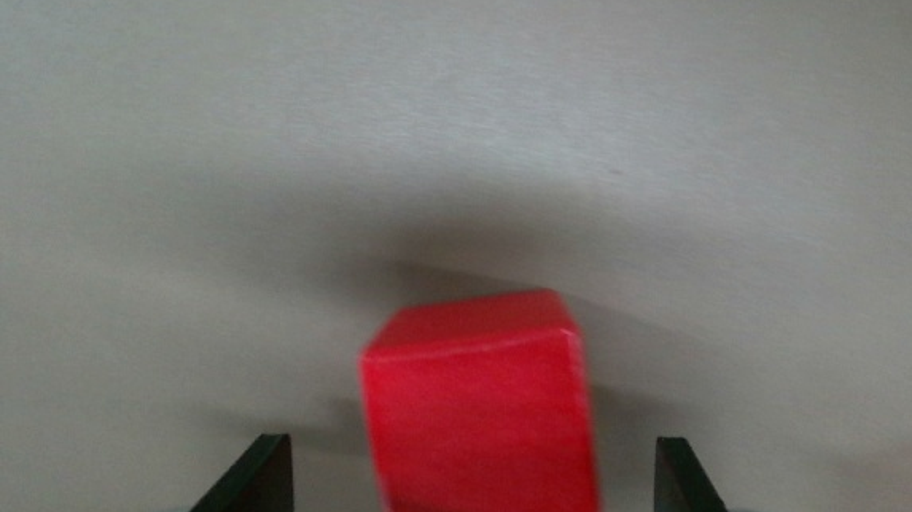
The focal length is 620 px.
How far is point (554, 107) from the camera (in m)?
0.18
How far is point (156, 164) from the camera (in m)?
0.18
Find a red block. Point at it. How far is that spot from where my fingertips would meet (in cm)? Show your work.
Where the fingertips would meet: pixel (475, 451), depth ≈ 16.4 cm
Red block: pixel (475, 390), depth ≈ 14.1 cm
Forward = object depth - fingertip depth = 14.1 - 16.4 = -2.3 cm
Right of the fingertips ≈ 0.1 cm
Down from the fingertips ≈ -2.3 cm
Distance = √(forward² + right² + down²) = √((-2.3)² + 0.1² + (-2.3)²) = 3.3 cm
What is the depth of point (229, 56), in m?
0.18
